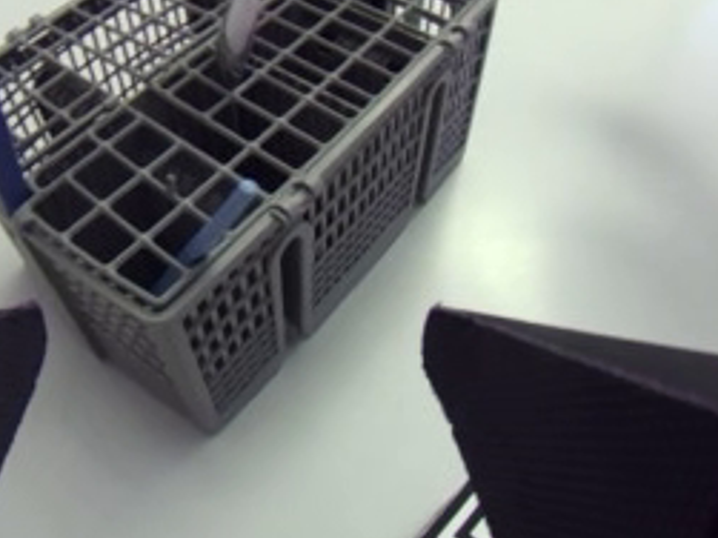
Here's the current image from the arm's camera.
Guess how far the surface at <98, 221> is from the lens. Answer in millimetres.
Roughly 196 millimetres.
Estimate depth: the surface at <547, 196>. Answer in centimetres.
About 35.4 centimetres from the camera.
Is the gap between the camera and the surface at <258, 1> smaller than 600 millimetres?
Yes
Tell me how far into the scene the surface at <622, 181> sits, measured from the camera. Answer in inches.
Around 14.3 inches.
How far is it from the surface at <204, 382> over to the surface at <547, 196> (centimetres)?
That's roughly 21.8 centimetres.
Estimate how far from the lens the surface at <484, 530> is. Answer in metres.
The surface at <484, 530> sits about 0.202 metres away.
